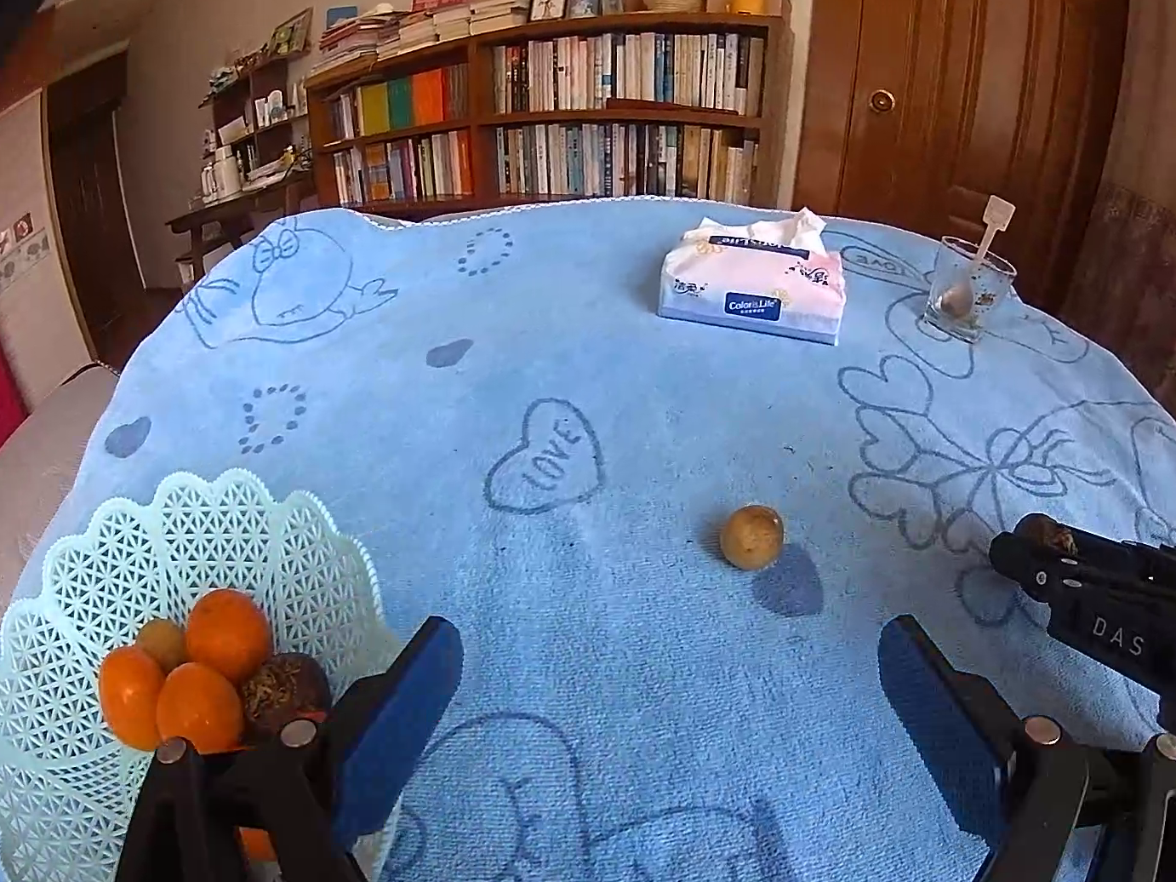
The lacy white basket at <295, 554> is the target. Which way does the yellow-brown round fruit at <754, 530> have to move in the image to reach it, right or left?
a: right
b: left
b
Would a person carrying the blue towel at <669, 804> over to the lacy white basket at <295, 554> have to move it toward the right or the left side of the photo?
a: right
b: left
b
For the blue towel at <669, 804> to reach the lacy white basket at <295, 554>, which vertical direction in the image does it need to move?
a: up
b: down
a
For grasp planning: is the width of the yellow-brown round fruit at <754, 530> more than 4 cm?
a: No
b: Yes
a
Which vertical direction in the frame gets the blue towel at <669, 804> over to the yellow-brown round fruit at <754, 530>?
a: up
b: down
a
